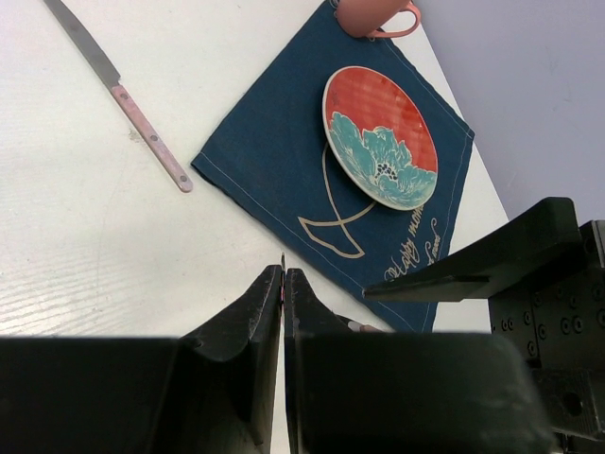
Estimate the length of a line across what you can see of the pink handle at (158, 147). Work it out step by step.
Physical size ~ 11.6 cm
Opposite edges: (114, 86), (189, 191)
Size in the image = sqrt((189 - 114)**2 + (191 - 86)**2) = 129 px
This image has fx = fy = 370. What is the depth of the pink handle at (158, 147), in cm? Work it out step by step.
Distance from the camera = focal length * physical size / size in the image = 370 * 11.6 / 129 = 33.3 cm
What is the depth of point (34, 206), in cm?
27.7
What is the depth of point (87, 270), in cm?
28.4
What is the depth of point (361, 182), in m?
0.458
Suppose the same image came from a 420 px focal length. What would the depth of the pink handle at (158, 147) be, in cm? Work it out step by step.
Distance from the camera = focal length * physical size / size in the image = 420 * 11.6 / 129 = 37.8 cm
